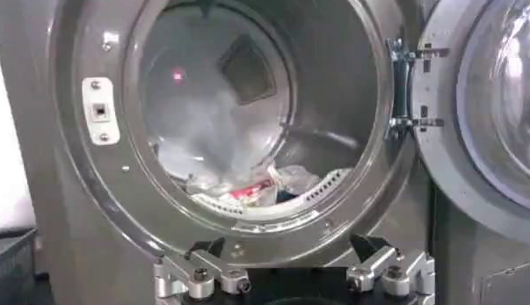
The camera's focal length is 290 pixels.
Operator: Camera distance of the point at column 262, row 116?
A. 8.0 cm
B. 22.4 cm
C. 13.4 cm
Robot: B
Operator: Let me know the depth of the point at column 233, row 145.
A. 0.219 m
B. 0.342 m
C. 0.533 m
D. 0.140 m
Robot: A
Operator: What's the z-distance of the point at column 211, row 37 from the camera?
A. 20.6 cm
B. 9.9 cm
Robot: A
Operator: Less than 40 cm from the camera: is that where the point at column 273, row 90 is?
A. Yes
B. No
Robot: A
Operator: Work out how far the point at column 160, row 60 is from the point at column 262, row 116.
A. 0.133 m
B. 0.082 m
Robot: B
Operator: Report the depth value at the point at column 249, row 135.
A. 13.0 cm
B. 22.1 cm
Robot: B
